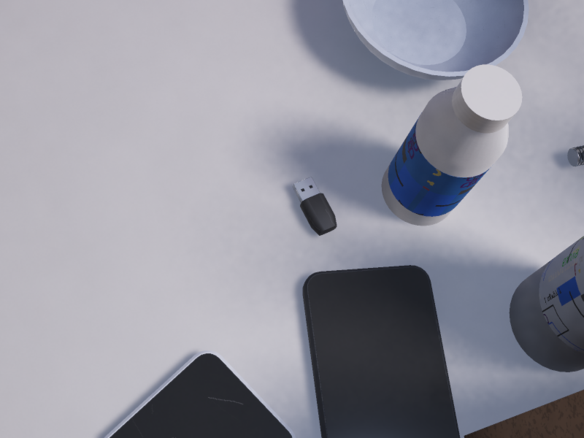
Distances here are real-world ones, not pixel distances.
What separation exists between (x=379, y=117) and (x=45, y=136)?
0.20m

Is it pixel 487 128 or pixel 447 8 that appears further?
pixel 447 8

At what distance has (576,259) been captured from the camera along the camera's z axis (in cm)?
41.2

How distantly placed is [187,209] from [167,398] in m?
0.11

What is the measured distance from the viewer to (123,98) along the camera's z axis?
497 millimetres

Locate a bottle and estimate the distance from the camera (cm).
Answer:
(452,146), 41.7 cm

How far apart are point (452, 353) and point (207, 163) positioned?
175mm

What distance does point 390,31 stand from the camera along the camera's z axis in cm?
54.0

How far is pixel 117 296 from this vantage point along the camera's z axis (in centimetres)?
45.3

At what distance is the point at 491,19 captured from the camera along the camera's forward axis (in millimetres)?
543

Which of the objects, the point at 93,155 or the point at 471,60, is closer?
the point at 93,155

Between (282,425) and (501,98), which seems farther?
(282,425)

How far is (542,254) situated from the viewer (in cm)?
50.3

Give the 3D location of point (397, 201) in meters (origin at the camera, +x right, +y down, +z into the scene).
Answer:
(0.060, -0.010, 0.485)

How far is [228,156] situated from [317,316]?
108 millimetres

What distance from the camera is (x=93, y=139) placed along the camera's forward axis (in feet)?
1.59

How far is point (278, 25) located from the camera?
1.747 feet

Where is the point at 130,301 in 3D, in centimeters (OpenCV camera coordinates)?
(-8.6, 4.4, 45.3)
